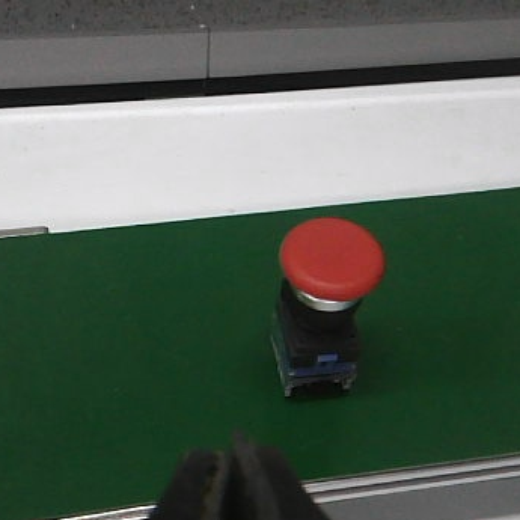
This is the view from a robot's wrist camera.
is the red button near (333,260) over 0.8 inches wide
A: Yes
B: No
A: Yes
